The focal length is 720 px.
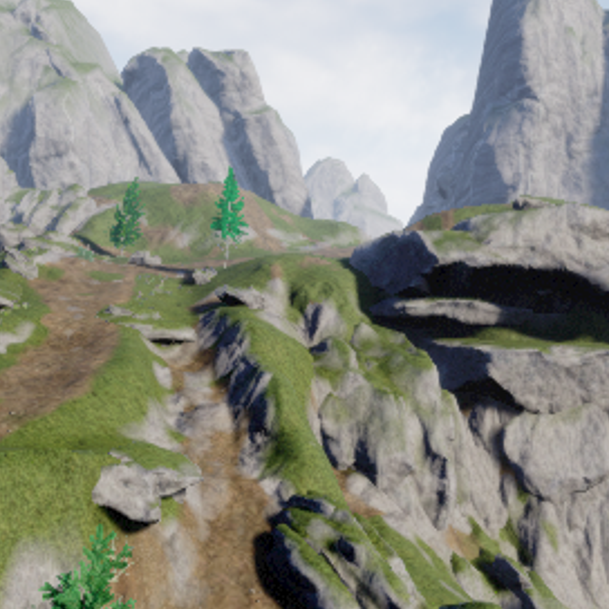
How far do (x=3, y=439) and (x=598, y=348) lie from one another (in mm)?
50790

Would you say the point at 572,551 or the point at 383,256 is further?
the point at 383,256

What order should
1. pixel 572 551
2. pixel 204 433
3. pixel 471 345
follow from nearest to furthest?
pixel 204 433, pixel 572 551, pixel 471 345

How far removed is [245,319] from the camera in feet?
188

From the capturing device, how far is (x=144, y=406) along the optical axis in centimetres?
4401

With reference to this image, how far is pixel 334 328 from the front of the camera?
6509 cm

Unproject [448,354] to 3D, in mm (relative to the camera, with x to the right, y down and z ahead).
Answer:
(13226, 4773, 67066)

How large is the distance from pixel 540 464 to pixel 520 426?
3.57 m

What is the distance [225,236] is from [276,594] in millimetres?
44794

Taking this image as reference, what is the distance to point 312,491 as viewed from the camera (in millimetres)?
40867

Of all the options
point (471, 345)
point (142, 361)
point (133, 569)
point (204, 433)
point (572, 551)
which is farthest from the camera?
point (471, 345)

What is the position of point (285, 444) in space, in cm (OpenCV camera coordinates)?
(-125, 870, 4411)

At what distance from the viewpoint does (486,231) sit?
68063 mm

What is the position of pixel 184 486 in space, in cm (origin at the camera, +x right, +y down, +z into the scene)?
(-603, 915, 3541)

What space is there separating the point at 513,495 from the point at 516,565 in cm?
1052

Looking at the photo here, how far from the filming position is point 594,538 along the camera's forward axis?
60.3 m

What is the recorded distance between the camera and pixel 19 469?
31926 millimetres

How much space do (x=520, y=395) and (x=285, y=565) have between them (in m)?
35.5

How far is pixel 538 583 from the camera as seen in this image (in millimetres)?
53769

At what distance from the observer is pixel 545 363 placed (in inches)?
2503

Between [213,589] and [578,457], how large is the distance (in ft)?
128

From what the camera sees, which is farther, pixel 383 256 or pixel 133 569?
pixel 383 256

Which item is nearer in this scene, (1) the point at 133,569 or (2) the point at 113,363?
(1) the point at 133,569
